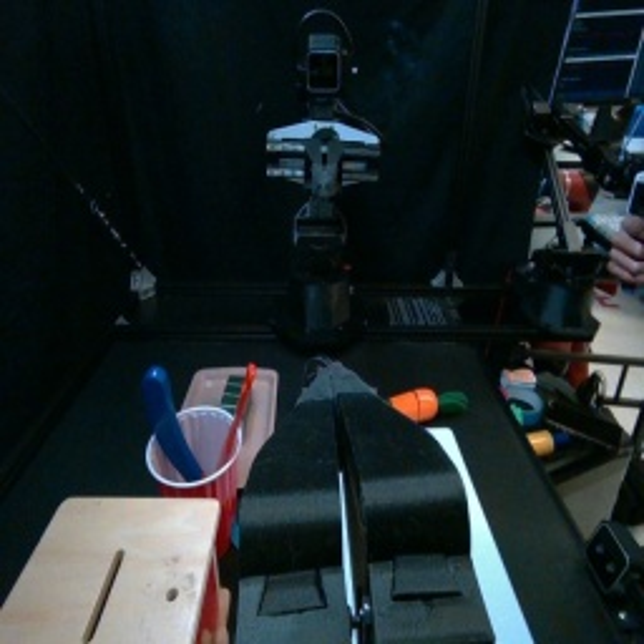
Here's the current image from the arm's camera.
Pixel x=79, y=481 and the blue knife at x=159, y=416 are 206 mm apart.
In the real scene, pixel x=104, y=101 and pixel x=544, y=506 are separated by 845 mm, point to point.
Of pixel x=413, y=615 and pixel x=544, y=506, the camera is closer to pixel x=413, y=615.
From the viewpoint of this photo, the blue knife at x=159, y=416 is 363 mm away.
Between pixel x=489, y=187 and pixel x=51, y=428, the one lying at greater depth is pixel x=489, y=187.
